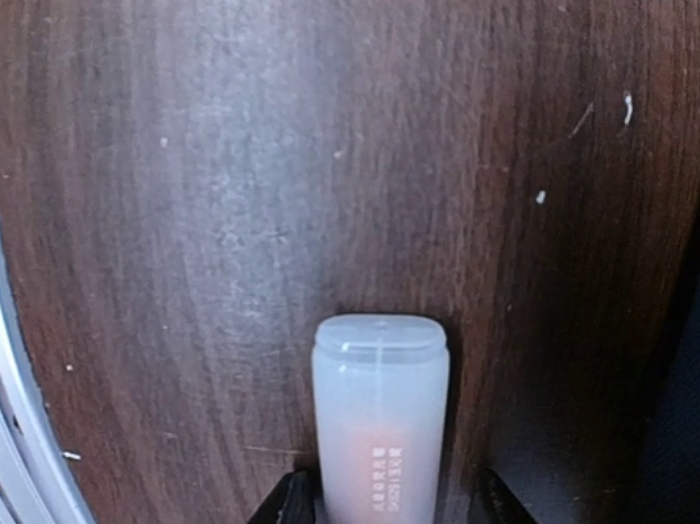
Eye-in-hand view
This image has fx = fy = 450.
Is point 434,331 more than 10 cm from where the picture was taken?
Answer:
no
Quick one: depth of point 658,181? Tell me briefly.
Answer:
About 6.8 cm.
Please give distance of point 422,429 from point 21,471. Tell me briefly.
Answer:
Roughly 13.6 cm.
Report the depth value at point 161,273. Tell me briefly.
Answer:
Roughly 8.3 cm from the viewpoint.
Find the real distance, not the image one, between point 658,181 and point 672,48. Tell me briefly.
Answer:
2.6 cm or so.
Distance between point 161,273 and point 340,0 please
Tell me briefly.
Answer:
Looks like 6.0 cm.
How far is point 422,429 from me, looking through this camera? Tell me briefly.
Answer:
I'd estimate 7.6 cm.
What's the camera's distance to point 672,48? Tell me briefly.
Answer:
Its depth is about 6.0 cm.
